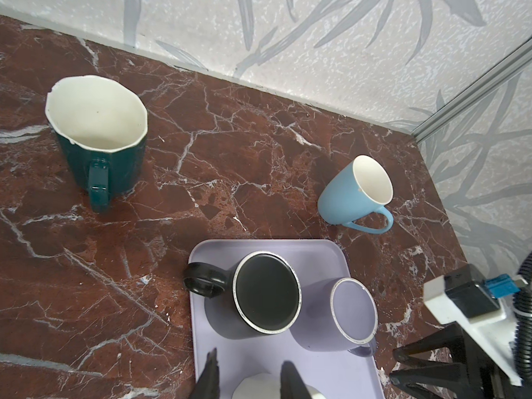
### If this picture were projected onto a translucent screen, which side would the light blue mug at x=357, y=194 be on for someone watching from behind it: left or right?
left

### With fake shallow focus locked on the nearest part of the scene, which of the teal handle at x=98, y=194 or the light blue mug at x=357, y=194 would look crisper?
the teal handle

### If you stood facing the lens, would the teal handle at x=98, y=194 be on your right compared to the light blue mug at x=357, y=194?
yes

